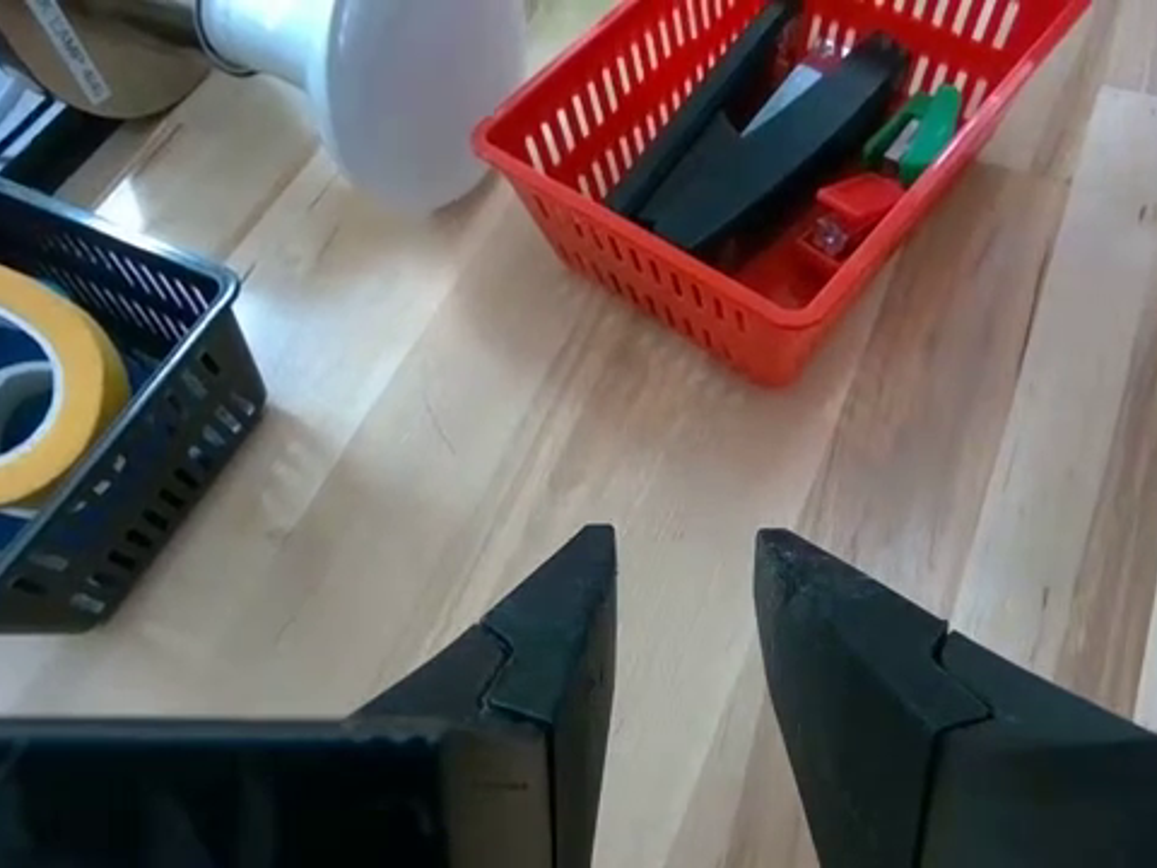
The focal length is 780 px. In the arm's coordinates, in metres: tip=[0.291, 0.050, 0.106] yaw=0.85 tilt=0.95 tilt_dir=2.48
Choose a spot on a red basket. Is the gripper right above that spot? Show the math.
Red basket: pixel (565, 136)
Where the gripper would land: (690, 744)
Error right in the picture ~ -0.032 m
Error up in the picture ~ 0.178 m
Picture right, in the arm's axes = (cos(yaw), sin(yaw)) = (cos(0.85), sin(0.85)) = (0.660, 0.751)
Picture up, in the arm's axes = (-sin(yaw), cos(yaw)) = (-0.751, 0.660)
Move = error right * picture right + error up * picture up = -0.032 * (0.660, 0.751) + 0.178 * (-0.751, 0.660) = (-0.155, 0.093) m
Target = tip + move = (0.291, 0.050) + (-0.155, 0.093) = (0.136, 0.143) m
Length of the move = sqrt((-0.155)**2 + 0.093**2) = 0.181 m
Lined up (within 0.02 m)? 0.181 >= 0.02, so no
